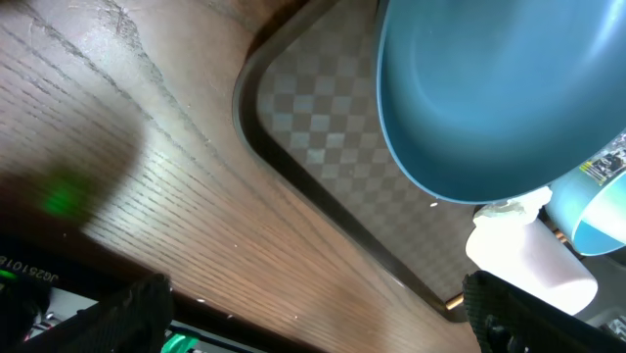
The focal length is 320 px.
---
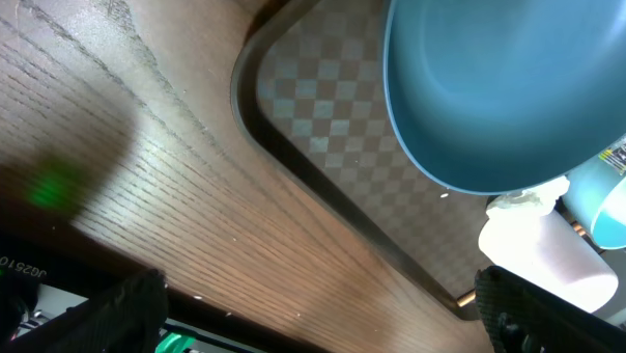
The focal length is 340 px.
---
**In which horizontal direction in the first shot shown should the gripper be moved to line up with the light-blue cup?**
Right

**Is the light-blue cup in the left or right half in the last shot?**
Right

